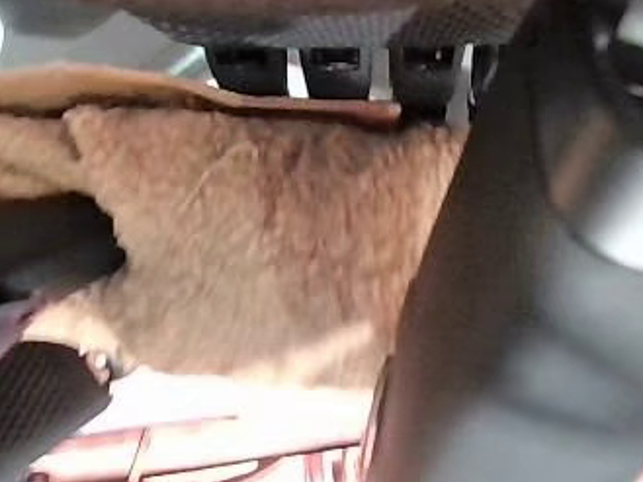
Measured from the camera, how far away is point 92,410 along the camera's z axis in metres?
0.242

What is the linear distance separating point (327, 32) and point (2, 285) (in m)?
0.075

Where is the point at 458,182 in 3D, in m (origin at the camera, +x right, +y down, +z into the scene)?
(0.017, -0.007, 0.073)

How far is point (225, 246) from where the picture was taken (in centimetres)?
11.1

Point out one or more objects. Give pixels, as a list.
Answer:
- cloth [223, 233]

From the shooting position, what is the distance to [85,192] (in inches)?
4.59

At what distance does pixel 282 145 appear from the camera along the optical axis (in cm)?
10.8

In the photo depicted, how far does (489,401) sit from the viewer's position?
7.6 centimetres

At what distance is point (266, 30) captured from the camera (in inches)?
3.17

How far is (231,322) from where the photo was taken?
0.380 ft

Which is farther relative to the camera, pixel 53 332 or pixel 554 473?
pixel 53 332

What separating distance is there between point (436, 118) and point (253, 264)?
4.3 centimetres

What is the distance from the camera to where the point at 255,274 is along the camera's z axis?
11.1 cm

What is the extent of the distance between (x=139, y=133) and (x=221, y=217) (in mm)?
21

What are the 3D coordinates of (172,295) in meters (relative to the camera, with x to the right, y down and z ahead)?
(-0.028, 0.010, 0.118)

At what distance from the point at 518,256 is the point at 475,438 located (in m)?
0.031

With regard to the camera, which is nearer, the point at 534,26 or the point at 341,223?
the point at 534,26
